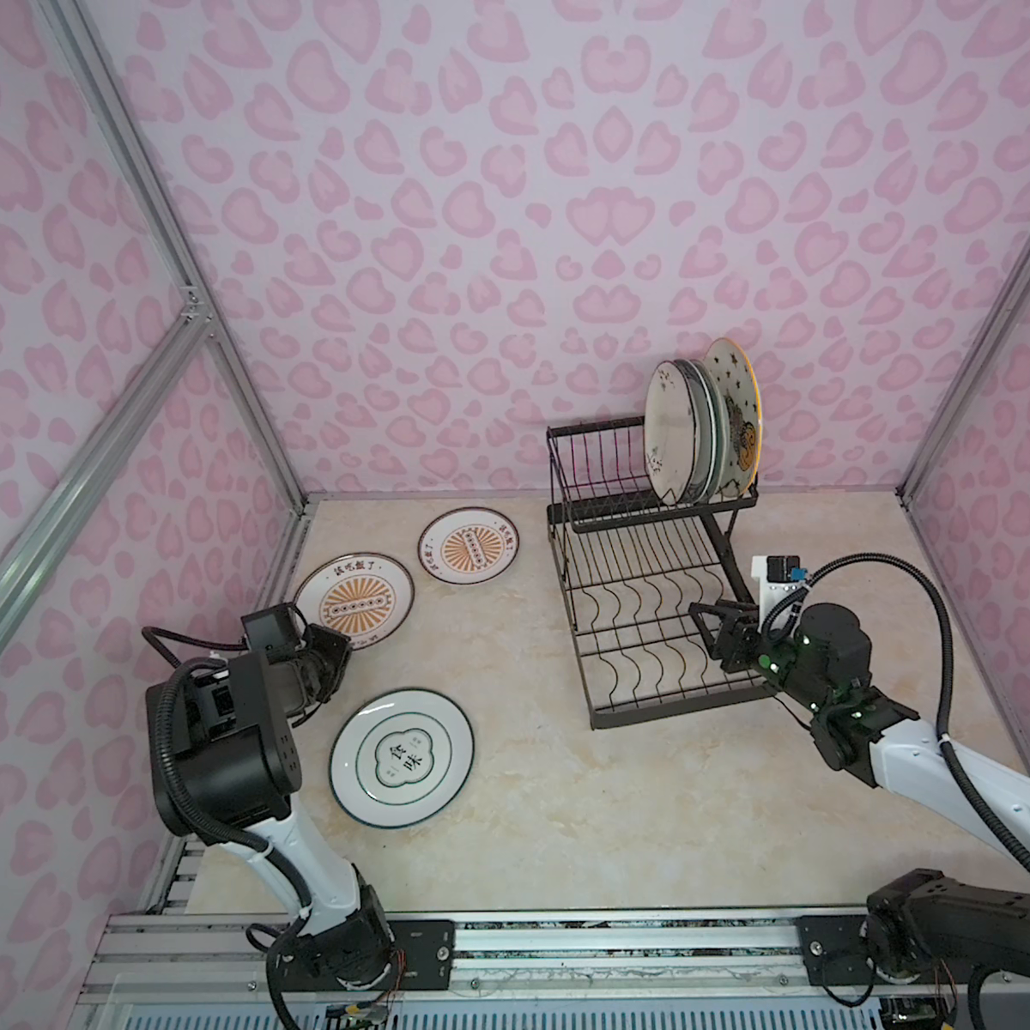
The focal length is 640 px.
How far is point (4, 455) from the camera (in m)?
0.649
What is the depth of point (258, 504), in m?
1.156
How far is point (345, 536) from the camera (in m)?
1.187
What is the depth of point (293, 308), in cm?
97.6
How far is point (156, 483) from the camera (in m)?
0.881
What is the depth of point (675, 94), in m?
0.785
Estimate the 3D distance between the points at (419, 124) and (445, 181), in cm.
6.9
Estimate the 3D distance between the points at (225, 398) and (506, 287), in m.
0.494
